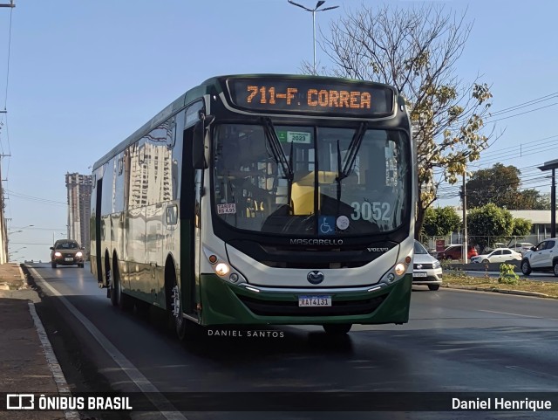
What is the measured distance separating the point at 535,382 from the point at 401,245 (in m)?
2.68

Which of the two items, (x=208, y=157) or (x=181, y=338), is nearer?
(x=208, y=157)

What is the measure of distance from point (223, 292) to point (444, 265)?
101ft

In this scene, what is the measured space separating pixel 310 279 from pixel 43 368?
344 centimetres

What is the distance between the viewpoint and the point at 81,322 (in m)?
15.4

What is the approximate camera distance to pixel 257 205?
32.8 ft

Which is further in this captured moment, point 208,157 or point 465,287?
point 465,287

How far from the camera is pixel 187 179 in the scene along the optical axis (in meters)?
10.9

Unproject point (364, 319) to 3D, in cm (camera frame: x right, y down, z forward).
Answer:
(111, 140, 1019)

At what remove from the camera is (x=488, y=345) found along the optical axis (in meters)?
11.4

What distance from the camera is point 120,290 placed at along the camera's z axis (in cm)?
1773

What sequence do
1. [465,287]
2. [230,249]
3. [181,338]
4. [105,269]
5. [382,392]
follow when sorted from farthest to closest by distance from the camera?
[465,287], [105,269], [181,338], [230,249], [382,392]

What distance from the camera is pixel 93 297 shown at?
74.2 feet

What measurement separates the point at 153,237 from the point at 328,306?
165 inches

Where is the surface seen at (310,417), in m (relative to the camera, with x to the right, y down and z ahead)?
(0.28, 1.82, 6.94)

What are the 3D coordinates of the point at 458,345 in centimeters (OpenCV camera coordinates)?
(258, 194, 1139)

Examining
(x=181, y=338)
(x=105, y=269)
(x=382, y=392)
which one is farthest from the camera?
(x=105, y=269)

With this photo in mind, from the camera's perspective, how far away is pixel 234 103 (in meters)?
10.1

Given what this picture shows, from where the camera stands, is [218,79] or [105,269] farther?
[105,269]

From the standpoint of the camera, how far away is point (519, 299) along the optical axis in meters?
21.3

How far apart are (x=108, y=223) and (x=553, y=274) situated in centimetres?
2603

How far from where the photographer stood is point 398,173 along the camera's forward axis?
10.6 meters

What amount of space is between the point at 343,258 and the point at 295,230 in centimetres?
72
